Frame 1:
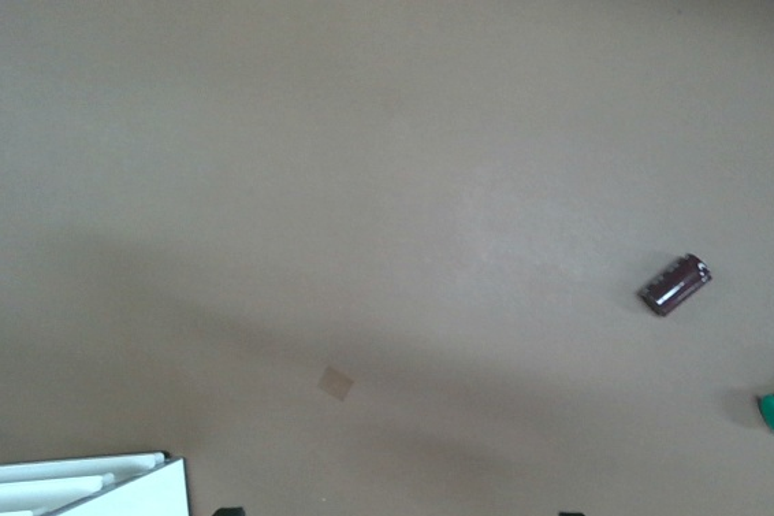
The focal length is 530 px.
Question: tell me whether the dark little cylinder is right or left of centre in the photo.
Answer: Right

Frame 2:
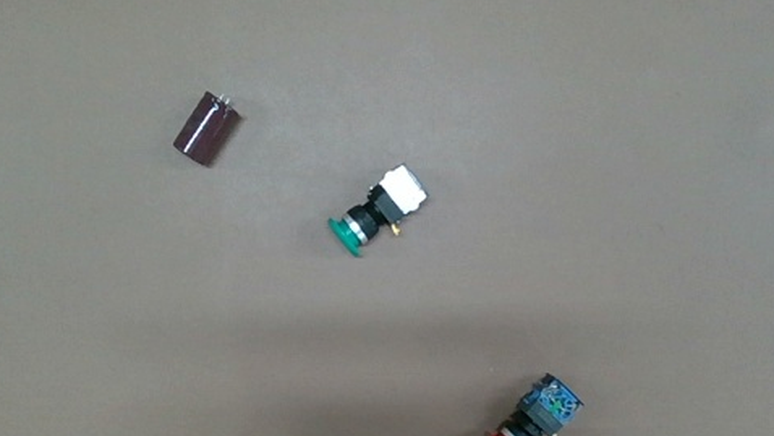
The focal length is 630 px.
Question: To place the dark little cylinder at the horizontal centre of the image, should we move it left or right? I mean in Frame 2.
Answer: Right

